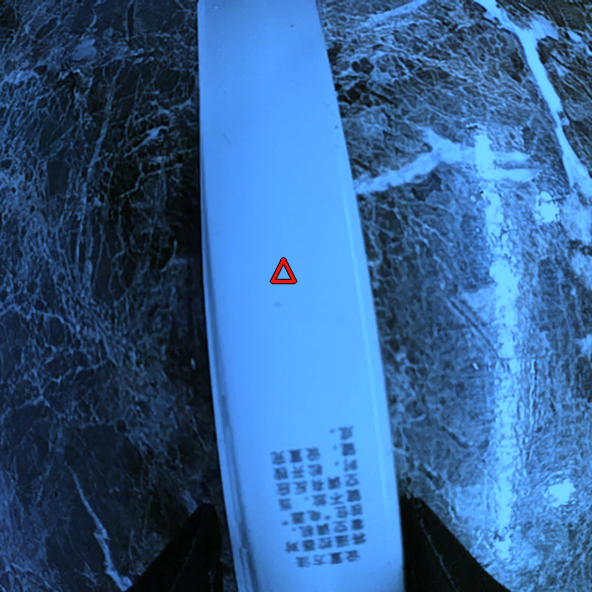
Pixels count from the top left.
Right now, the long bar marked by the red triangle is 2.4 in from the gripper tips.
